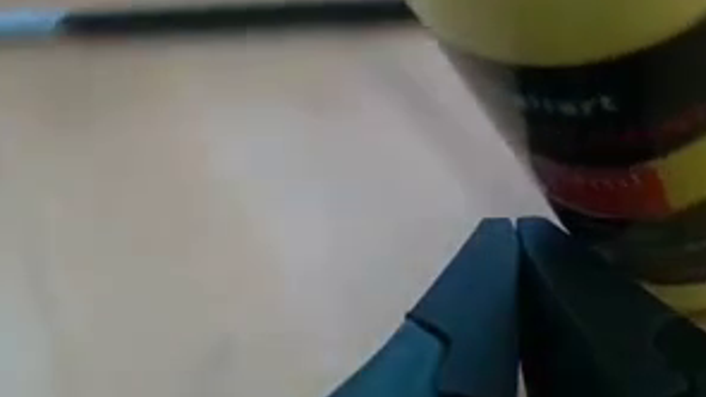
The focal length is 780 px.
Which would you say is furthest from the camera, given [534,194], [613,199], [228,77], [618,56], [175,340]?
[228,77]

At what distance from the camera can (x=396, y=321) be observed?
0.422 ft

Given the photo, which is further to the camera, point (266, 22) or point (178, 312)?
point (266, 22)

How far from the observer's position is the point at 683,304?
4.00 inches

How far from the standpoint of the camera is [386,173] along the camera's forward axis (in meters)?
0.14

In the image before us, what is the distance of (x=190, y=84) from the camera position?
18.0 centimetres

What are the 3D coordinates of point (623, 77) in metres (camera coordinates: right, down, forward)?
(0.020, -0.009, 0.056)

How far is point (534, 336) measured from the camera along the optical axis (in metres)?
0.09

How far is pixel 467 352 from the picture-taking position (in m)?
0.07

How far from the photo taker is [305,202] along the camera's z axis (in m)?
0.15

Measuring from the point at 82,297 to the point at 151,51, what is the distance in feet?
0.20

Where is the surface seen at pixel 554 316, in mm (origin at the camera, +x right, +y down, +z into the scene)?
(21, 12, 79)

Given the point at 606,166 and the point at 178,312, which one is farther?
the point at 178,312

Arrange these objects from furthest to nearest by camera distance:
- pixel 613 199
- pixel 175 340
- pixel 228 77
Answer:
pixel 228 77, pixel 175 340, pixel 613 199

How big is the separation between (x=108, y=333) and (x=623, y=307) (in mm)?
112

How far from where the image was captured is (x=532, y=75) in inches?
2.29

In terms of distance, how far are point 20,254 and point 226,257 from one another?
57mm

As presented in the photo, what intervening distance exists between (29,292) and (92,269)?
0.054 ft

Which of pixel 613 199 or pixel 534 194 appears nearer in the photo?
pixel 613 199

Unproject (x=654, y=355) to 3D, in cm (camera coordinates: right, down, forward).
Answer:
(2.6, 1.3, 6.5)

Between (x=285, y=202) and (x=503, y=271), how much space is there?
0.07 metres

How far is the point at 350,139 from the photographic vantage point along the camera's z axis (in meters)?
0.15

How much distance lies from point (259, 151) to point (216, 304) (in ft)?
0.10
